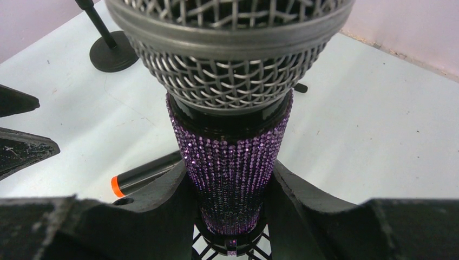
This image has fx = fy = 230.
**Question:** Distance, please: fingertips to the purple glitter mic at column 230, row 157. (in millimetres)
**Answer:** Around 75 mm

